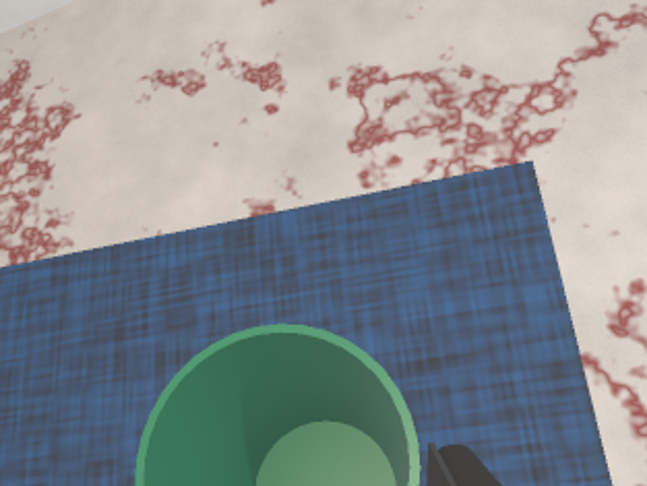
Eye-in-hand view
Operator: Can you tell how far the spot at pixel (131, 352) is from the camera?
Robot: about 33.5 cm
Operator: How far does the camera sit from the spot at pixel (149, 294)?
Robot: about 34.7 cm
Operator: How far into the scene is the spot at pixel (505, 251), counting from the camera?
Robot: about 31.5 cm
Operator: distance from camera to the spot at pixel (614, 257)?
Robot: about 30.4 cm
